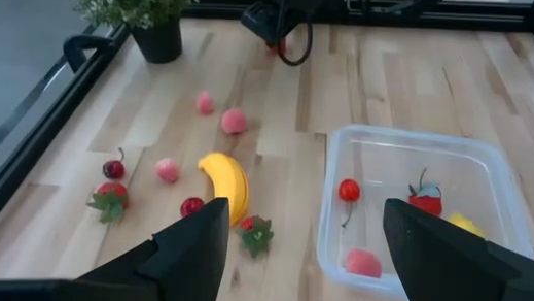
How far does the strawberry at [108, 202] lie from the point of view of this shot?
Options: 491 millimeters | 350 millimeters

350 millimeters

